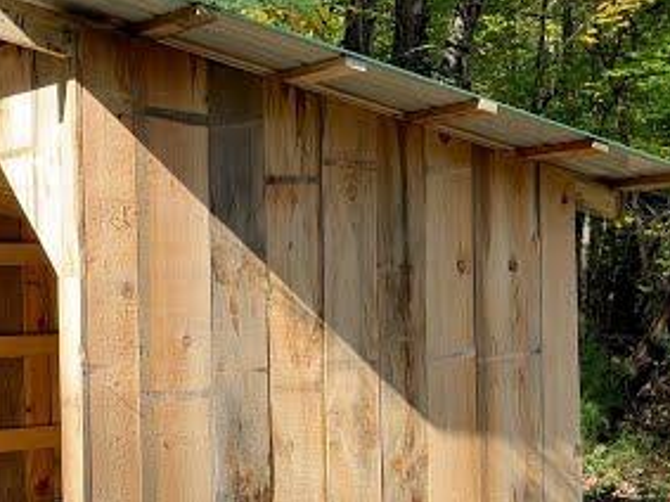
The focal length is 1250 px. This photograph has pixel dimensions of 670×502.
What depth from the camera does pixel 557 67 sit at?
13244 millimetres

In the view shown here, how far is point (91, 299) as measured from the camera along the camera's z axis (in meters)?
4.34

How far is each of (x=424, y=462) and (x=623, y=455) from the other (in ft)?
17.9

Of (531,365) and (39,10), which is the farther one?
(531,365)

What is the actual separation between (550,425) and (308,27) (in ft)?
16.9

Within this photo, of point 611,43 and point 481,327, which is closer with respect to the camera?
point 481,327

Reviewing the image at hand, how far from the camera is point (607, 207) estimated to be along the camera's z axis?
20.9 ft

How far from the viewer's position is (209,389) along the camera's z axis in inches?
184

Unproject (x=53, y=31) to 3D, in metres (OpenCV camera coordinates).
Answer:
(-0.99, -0.77, 4.38)

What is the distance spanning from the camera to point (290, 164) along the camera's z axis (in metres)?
5.03

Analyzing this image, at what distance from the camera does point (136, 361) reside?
14.6 ft

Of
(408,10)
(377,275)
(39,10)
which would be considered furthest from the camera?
(408,10)

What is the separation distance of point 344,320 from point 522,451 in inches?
47.4

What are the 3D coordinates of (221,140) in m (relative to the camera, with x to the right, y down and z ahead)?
(-0.43, -0.42, 4.81)

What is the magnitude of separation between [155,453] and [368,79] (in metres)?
1.62

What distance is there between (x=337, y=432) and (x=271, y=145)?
46.2 inches

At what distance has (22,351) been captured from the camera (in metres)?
7.83

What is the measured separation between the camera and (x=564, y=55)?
1352 cm

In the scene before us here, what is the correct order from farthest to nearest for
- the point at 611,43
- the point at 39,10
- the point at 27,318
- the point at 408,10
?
1. the point at 611,43
2. the point at 408,10
3. the point at 27,318
4. the point at 39,10

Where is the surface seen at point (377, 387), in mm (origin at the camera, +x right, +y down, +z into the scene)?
(173, 562, 5222)

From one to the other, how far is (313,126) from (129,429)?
4.86ft

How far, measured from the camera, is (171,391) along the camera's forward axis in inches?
179
